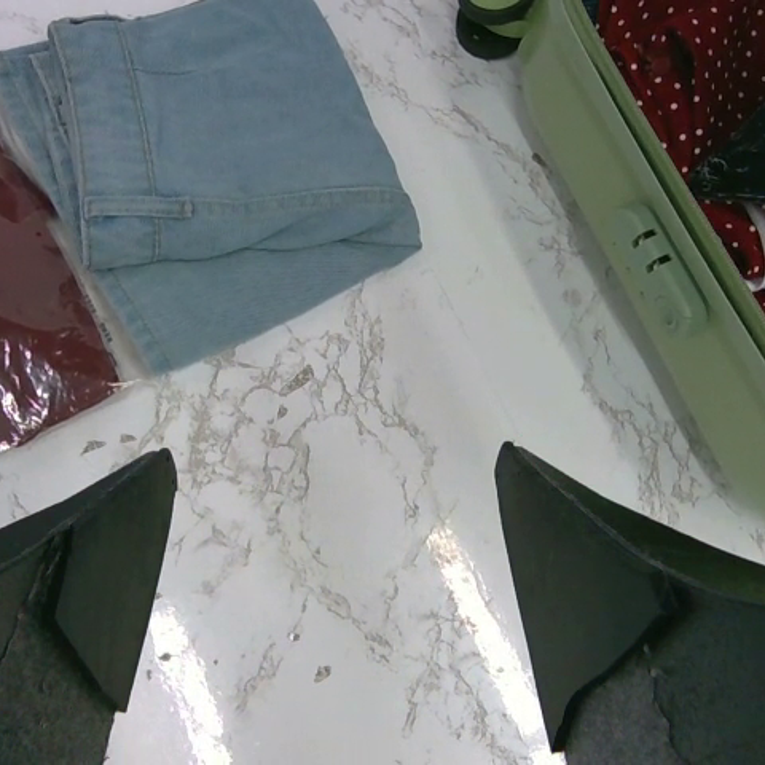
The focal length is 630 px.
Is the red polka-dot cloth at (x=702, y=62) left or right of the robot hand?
Right

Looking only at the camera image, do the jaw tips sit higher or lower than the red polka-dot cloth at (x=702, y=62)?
Lower

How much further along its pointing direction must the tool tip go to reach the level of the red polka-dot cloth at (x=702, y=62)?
27.1 cm

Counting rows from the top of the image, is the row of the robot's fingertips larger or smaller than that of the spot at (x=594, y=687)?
Smaller

